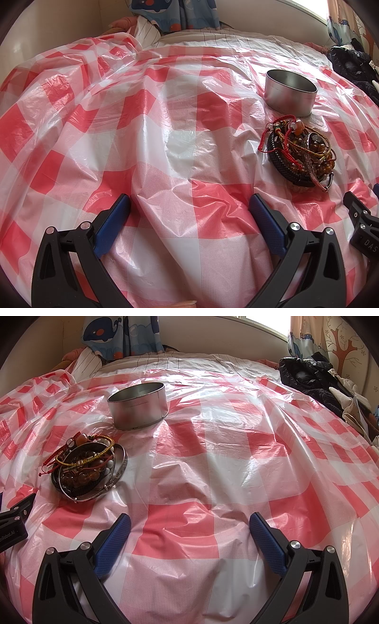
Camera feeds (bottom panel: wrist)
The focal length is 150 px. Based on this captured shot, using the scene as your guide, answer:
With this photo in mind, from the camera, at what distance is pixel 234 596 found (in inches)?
2.61

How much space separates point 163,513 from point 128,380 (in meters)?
0.471

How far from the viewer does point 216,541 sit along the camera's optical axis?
0.096m

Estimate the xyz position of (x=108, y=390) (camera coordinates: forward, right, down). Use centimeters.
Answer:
(25.9, -19.2, -19.7)

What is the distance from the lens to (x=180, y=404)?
23.7cm

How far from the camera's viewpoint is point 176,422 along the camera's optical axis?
0.186m

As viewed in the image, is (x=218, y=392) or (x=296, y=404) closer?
(x=218, y=392)

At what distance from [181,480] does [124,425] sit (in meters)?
0.133

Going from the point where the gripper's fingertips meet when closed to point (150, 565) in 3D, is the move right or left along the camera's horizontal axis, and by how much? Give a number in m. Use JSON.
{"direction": "left", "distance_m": 0.027}

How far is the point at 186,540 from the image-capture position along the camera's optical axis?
96mm

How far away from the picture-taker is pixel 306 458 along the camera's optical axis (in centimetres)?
12.1

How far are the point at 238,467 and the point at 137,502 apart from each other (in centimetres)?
10.3

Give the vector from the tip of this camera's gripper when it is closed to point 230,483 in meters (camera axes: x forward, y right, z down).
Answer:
(0.003, 0.036, -0.029)

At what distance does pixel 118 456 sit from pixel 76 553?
12.1 centimetres

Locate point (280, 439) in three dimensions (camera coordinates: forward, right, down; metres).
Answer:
(0.172, 0.125, -0.048)

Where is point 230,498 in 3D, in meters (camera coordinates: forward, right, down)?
(0.123, 0.035, 0.020)

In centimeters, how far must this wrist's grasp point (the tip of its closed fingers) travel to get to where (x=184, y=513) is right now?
1.8

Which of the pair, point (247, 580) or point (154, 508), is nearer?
point (247, 580)

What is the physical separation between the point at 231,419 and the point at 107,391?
0.285m

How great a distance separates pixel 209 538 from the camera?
0.098 metres

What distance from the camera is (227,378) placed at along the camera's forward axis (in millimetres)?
428

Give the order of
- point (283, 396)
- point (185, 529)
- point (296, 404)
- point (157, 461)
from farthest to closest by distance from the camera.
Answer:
point (283, 396) > point (296, 404) > point (157, 461) > point (185, 529)

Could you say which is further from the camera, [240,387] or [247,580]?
[240,387]

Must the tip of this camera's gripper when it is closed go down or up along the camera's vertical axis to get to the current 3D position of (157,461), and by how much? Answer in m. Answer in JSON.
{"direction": "up", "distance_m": 0.050}

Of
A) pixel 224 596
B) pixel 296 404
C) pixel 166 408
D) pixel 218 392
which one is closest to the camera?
pixel 224 596

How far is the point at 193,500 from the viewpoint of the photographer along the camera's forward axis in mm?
122

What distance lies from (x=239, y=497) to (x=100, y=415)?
0.857 feet
